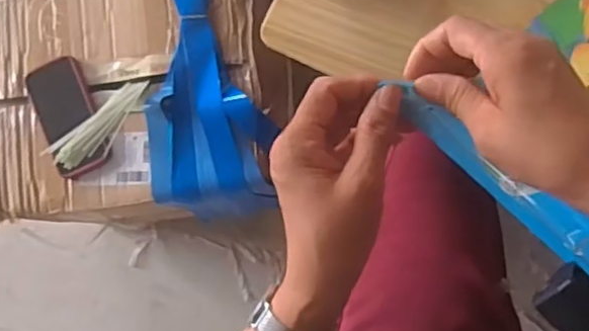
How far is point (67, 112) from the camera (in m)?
0.897
